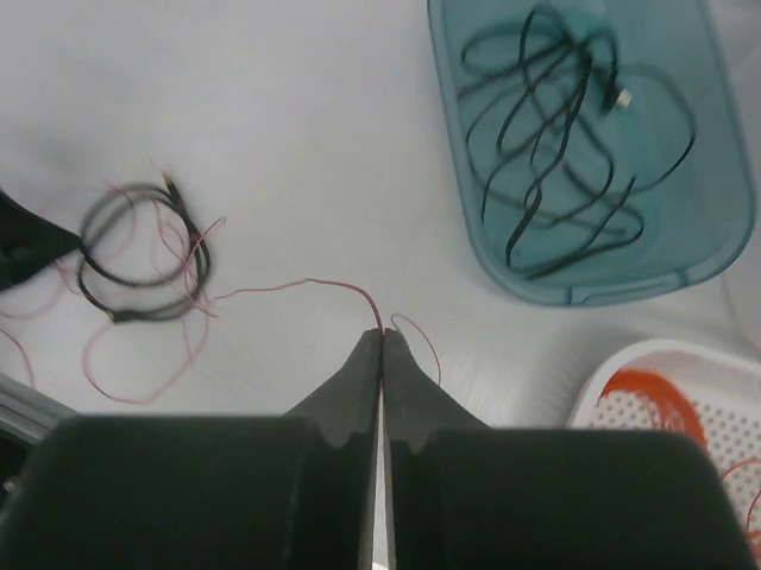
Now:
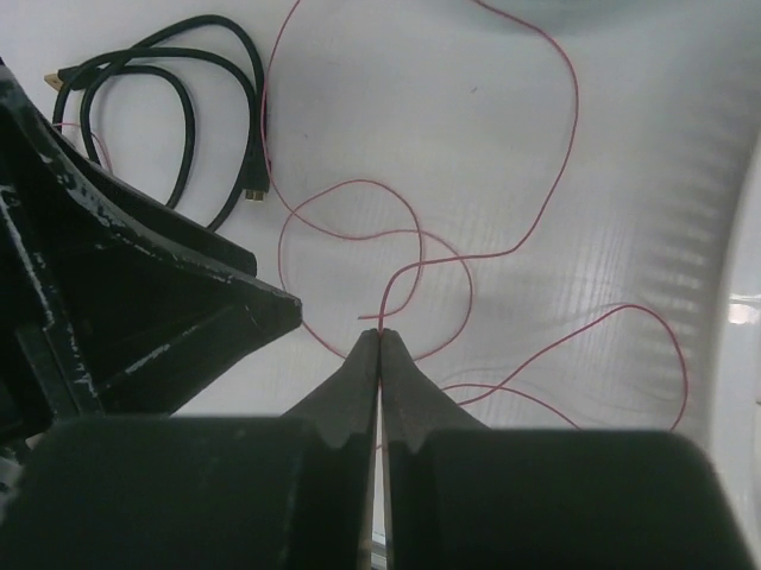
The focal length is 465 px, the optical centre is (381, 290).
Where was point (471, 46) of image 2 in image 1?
[471, 294]
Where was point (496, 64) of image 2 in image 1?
[481, 307]
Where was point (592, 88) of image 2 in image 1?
[522, 334]
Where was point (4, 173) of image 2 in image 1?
moved
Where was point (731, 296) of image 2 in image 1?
hidden
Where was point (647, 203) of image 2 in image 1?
[536, 395]
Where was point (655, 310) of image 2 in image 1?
hidden
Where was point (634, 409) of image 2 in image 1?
hidden
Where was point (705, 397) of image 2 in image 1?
hidden
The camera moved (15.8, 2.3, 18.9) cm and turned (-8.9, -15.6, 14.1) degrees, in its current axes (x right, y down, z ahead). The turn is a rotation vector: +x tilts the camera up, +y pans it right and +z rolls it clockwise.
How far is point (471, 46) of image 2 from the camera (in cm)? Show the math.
Match in image 1: (471, 294)
Lens distortion: small
With the camera's turn undone = (471, 294) rotated by (8.9, 15.6, -14.1) degrees = (603, 177)
Disparity in x = 603 - 471 = 132 px
Pixels from centre = 603 - 381 = 222 px
Depth = (focal length × move right - pixels from centre × move ahead) / disparity = (465 × 15.8 - 222 × 18.9) / 132 = (7347 - 4195.8) / 132 = 3151.2 / 132 = 23.9 cm
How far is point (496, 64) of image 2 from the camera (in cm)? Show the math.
Match in image 1: (481, 307)
Lens distortion: small
With the camera's turn undone = (481, 307) rotated by (8.9, 15.6, -14.1) degrees = (618, 188)
Disparity in y = 188 - 64 = 124 px
Pixels from centre = 188 - 290 = -102 px
Depth = (focal length × move down - pixels from centre × move ahead) / disparity = (465 × 2.3 - (-102) × 18.9) / 124 = (1069.5 - (-1927.8)) / 124 = 2997.3 / 124 = 24.2 cm
